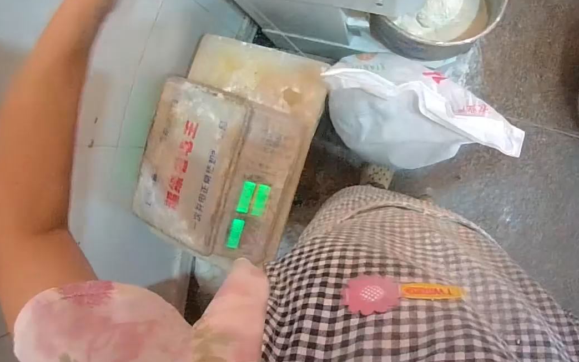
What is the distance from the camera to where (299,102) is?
732 millimetres

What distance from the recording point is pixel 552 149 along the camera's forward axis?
105.5 centimetres

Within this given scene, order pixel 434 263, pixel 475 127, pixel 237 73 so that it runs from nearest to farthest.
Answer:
pixel 434 263, pixel 475 127, pixel 237 73

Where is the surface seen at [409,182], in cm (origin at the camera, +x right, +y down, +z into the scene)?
(43.9, 1.1, 120.1)

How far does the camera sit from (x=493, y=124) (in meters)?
0.597

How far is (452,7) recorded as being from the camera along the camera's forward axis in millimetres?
782

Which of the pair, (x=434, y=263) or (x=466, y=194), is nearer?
(x=434, y=263)

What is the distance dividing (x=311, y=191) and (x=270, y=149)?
66.0 centimetres

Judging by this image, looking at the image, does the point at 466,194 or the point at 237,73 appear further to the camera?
the point at 466,194

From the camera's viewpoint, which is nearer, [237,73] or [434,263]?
[434,263]

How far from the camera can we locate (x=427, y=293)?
201 mm

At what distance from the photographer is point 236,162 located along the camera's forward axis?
66.2cm

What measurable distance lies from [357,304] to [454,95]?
0.627m

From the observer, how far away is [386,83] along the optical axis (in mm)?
663

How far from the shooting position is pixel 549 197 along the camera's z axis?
3.519 ft

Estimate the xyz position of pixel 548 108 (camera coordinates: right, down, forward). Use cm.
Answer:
(101.9, -26.7, 105.2)

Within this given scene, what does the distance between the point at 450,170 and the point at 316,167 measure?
0.509 metres

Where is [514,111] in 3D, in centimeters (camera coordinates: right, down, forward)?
(86.1, -25.2, 109.3)

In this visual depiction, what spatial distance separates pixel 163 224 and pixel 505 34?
4.469 ft

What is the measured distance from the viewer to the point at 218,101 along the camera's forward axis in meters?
0.654

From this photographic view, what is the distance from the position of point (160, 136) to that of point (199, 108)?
11.4 cm

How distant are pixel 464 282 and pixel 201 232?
1.777 feet

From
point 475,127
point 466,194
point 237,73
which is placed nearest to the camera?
point 475,127
